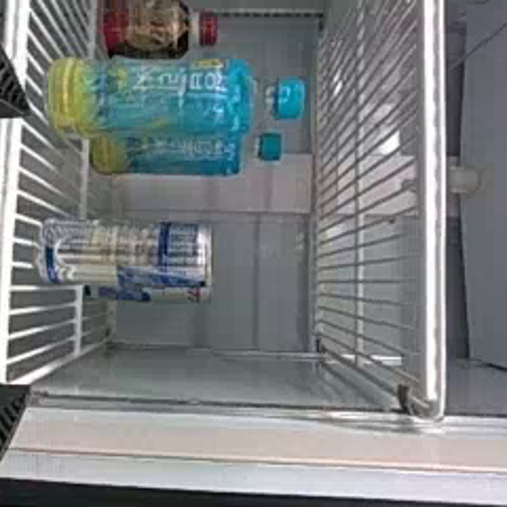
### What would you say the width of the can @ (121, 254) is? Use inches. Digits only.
1.9

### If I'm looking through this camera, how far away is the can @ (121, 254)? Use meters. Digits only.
0.349

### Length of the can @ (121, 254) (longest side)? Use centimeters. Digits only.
13.1

